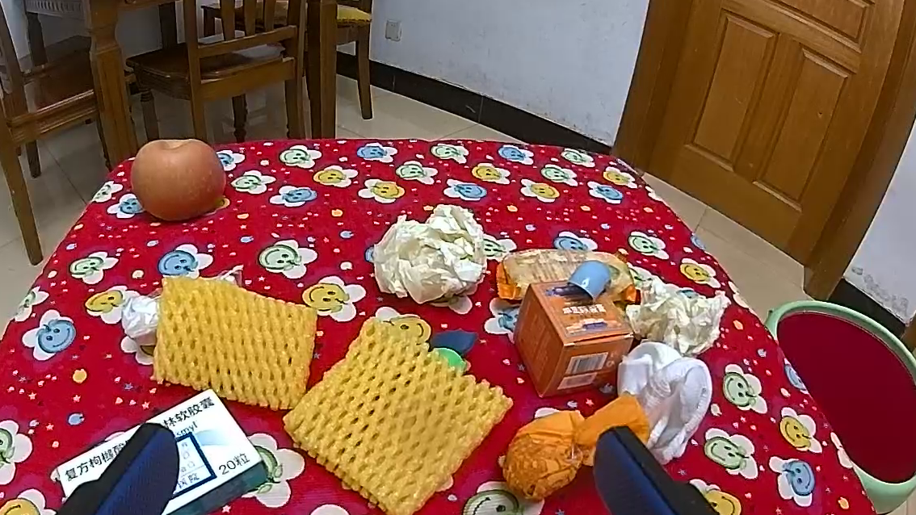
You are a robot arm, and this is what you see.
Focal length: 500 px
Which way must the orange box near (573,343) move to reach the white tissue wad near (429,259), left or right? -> left
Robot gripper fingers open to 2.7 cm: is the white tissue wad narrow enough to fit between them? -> no
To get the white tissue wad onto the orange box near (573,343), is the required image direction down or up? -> down
